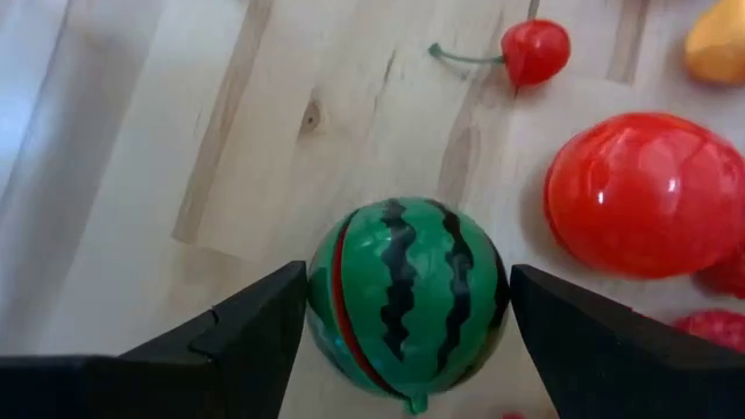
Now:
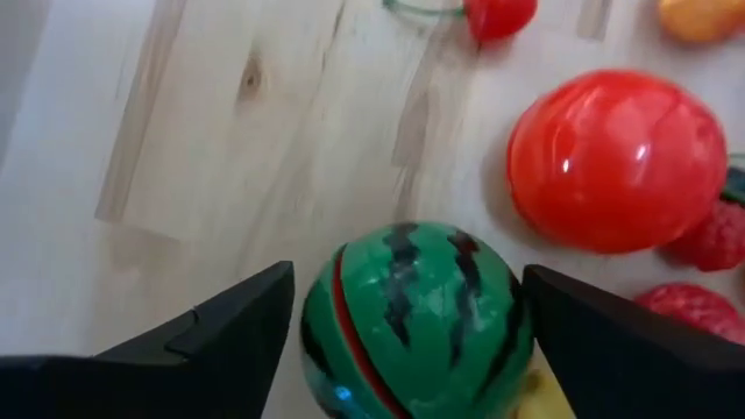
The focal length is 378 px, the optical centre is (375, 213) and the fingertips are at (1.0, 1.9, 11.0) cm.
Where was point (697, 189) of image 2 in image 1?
[727, 219]
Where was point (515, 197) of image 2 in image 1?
[552, 225]
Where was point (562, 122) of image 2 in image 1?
[597, 158]
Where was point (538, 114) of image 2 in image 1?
[574, 151]
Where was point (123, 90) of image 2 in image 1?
[201, 128]
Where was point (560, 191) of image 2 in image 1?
[595, 220]
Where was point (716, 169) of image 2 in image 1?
[743, 202]
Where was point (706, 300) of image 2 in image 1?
[742, 325]
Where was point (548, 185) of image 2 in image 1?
[584, 214]
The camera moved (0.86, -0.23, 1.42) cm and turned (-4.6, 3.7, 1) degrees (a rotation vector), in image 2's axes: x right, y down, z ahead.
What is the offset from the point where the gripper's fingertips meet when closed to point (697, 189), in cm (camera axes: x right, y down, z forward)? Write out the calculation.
Match in image 1: (727, 219)
Lens distortion: small
Without the rotation = (727, 219) rotated by (4.6, -3.7, -1) degrees = (685, 183)
Disparity in x = 685 - 697 = -12 px
Pixels from centre = 685 - 375 = 310 px
Depth = (focal length * move right - pixels from centre * move ahead) / disparity = (378 * 0.86 - 310 * 1.42) / (-12) = (325.08 - 440.2) / (-12) = -115.12 / (-12) = 9.6 cm
Right of the camera = (x - centre x) * depth / focal length = (697 - 375) * 9.6 / 378 = 8.2 cm
Down from the camera = (y - centre y) * depth / focal length = (189 - 213) * 9.6 / 378 = -0.6 cm
From the fingertips = (right, down, depth) - fingertips = (8.2, -0.6, 9.6) - (1.0, 1.9, 11.0) = (7.2, -2.5, -1.4) cm
Between the fingers? no
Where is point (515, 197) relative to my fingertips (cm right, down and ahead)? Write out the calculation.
Match in image 1: (552, 225)
Lens distortion: small
Without the rotation = (552, 225) rotated by (4.6, -3.7, -1) degrees = (523, 192)
Disparity in x = 523 - 515 = 8 px, too small to triangulate
Depth ~ 11.7 cm
Right of the camera = (x - centre x) * depth / focal length = (515 - 375) * 11.7 / 378 = 4.3 cm
Down from the camera = (y - centre y) * depth / focal length = (197 - 213) * 11.7 / 378 = -0.5 cm
From the fingertips = (right, down, depth) - fingertips = (4.3, -0.5, 11.7) - (1.0, 1.9, 11.0) = (3.3, -2.4, 0.7) cm
Between the fingers? no
